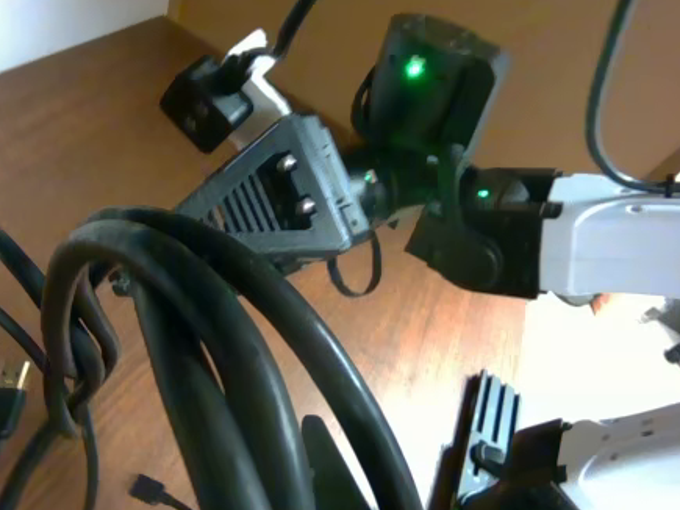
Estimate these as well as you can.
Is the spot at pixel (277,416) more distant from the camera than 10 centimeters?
No.
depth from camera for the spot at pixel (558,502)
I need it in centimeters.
38.8 centimeters.
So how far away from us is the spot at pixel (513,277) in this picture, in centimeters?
30.9 centimeters.
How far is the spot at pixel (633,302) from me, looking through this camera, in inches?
100.4 inches.
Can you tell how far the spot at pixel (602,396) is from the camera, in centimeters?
217.8 centimeters.
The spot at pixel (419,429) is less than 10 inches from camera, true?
No.
